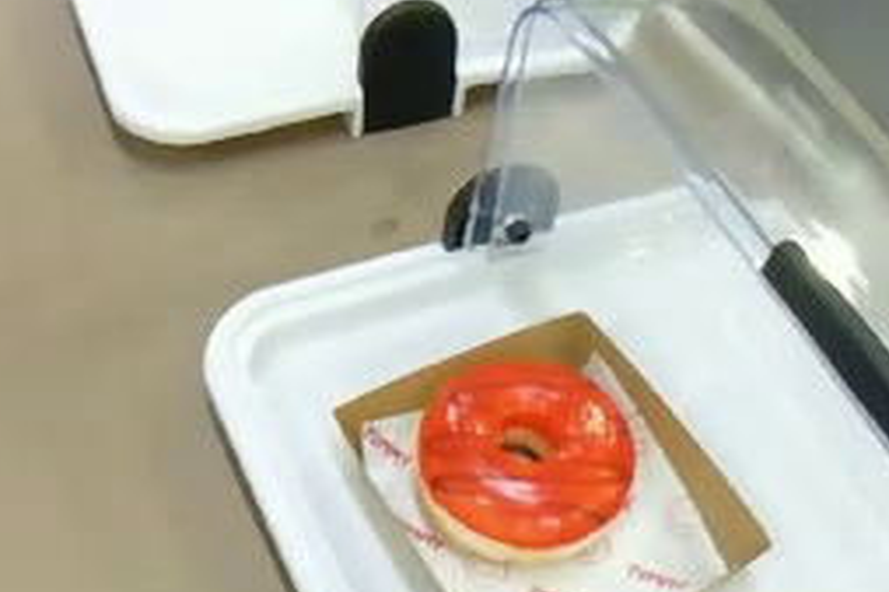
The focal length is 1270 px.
A grasp on the red-glazed donut located at column 523, row 439 requires a jaw opening of about eighty-nine millimetres.
